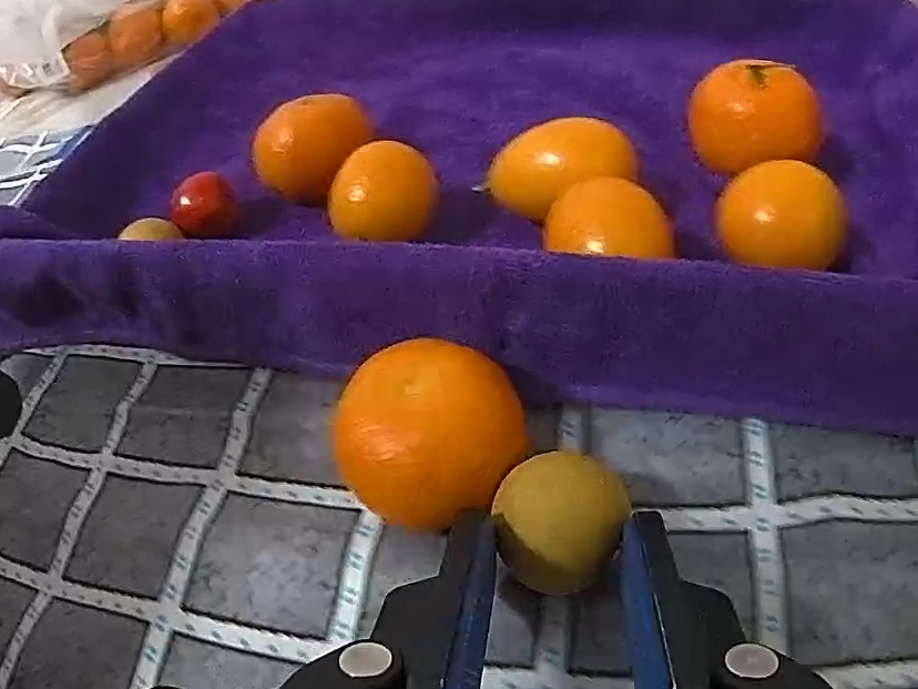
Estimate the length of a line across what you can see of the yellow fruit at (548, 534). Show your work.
Physical span ≈ 2.5 cm
Edge pixels: (524, 583), (587, 457)
Span in pixels = √((587 − 524)² + (583 − 457)²) = 141 px
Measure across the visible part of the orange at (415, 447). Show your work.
Physical span ≈ 3.7 cm
Edge pixels: (372, 510), (480, 354)
Span in pixels = √((480 − 372)² + (510 − 354)²) = 190 px
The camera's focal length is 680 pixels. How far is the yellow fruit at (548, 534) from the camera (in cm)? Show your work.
Distance from the camera = focal length × physical span ÷ span in pixels = 680 × 2.5 ÷ 141 = 12.1 cm
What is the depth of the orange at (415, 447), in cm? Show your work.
Distance from the camera = focal length × physical span ÷ span in pixels = 680 × 3.7 ÷ 190 = 13.2 cm
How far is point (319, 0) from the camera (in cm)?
29.0
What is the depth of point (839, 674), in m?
0.111
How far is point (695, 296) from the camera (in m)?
0.137
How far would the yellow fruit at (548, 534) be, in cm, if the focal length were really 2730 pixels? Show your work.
Distance from the camera = focal length × physical span ÷ span in pixels = 2730 × 2.5 ÷ 141 = 48.4 cm
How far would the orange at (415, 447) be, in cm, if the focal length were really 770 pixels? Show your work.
Distance from the camera = focal length × physical span ÷ span in pixels = 770 × 3.7 ÷ 190 = 15.0 cm
